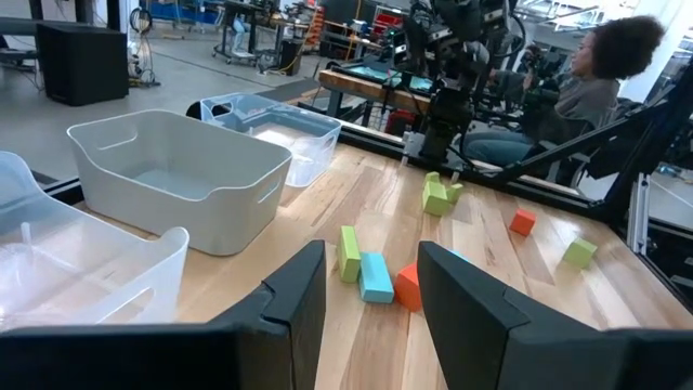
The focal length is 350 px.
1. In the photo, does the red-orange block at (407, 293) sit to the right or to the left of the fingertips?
right
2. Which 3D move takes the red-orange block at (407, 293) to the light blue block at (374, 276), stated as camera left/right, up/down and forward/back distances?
left: 31 mm, up: 13 mm, forward: 12 mm
